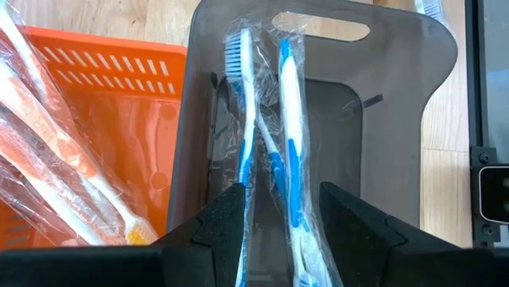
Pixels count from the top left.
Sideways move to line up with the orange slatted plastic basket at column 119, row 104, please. 11.1 cm left to line up with the orange slatted plastic basket at column 119, row 104.
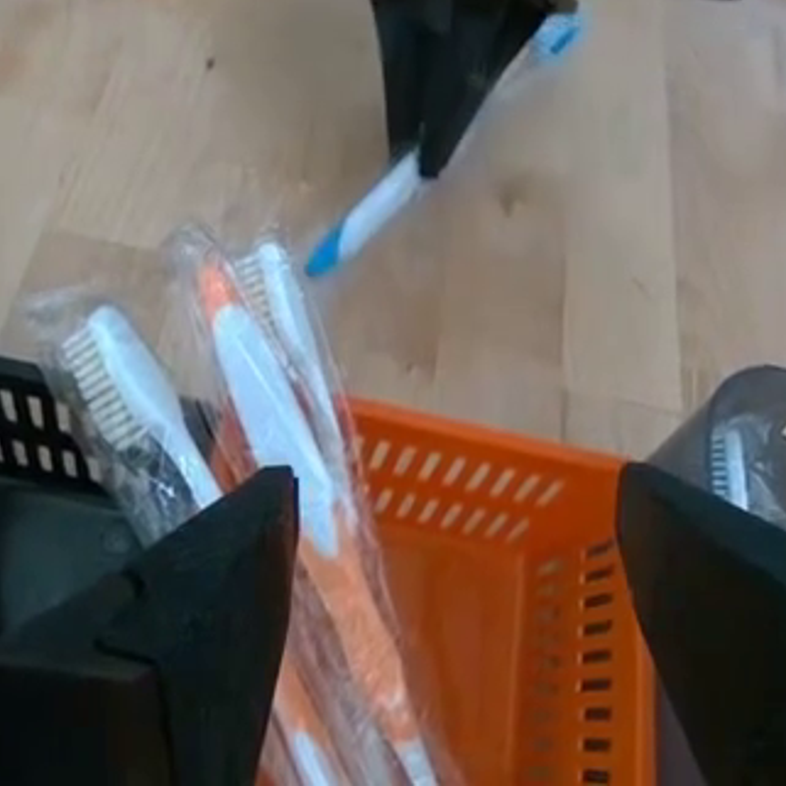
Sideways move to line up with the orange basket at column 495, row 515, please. 2.4 cm right to line up with the orange basket at column 495, row 515.
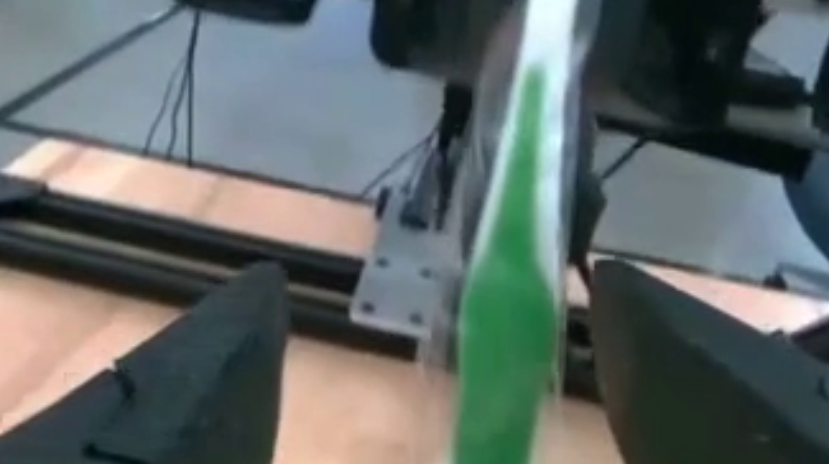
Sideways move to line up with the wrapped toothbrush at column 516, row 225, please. 0.6 cm right to line up with the wrapped toothbrush at column 516, row 225.
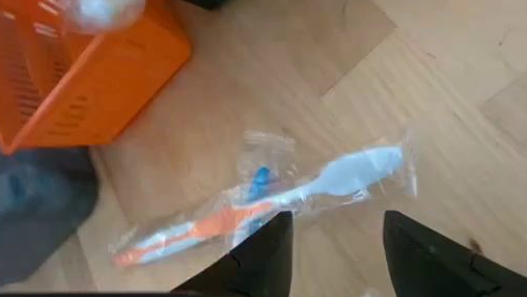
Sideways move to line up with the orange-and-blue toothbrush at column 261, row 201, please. 3.1 cm left to line up with the orange-and-blue toothbrush at column 261, row 201.
